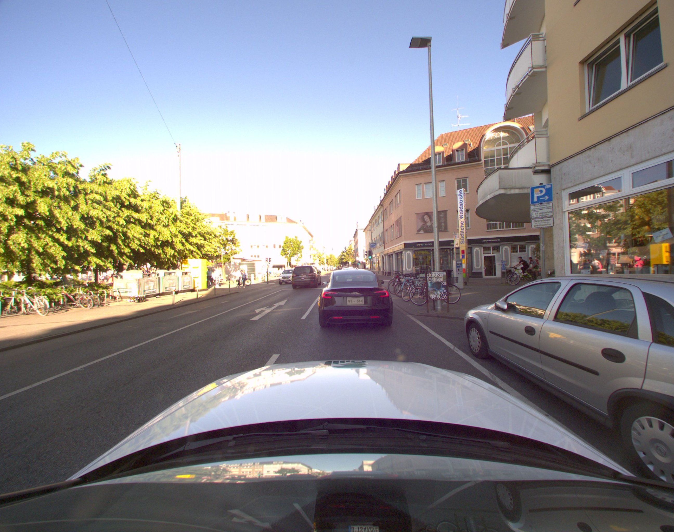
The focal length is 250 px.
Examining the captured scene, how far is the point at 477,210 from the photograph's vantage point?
10821 millimetres

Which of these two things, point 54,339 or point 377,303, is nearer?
point 377,303

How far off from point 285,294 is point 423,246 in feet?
53.9

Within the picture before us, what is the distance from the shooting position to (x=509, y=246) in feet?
76.3

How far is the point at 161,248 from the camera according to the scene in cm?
1641

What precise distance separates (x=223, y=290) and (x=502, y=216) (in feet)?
64.8

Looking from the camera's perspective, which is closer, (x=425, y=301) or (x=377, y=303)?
(x=377, y=303)

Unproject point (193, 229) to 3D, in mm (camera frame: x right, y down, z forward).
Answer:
(-11594, -2725, 19683)

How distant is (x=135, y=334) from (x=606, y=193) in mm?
13908

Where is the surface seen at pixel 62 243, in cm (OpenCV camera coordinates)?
(-1235, -92, 1113)

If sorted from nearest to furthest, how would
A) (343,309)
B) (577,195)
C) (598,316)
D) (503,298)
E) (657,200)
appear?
(598,316) → (503,298) → (343,309) → (577,195) → (657,200)

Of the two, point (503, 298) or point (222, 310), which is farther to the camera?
point (222, 310)

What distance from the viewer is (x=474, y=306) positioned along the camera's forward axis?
441cm

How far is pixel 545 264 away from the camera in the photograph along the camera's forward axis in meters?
10.1

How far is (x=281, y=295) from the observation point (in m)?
14.4

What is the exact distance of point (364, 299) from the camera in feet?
18.7

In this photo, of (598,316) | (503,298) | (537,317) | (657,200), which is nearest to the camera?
(598,316)

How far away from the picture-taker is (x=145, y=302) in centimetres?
1290

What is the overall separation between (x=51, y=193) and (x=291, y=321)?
42.5ft

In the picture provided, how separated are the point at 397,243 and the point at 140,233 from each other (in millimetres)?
23985

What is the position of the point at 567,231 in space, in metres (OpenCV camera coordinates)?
(6.68, -0.97, 7.45)

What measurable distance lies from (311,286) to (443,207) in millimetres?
16143

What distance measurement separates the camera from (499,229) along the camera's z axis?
23.6 meters
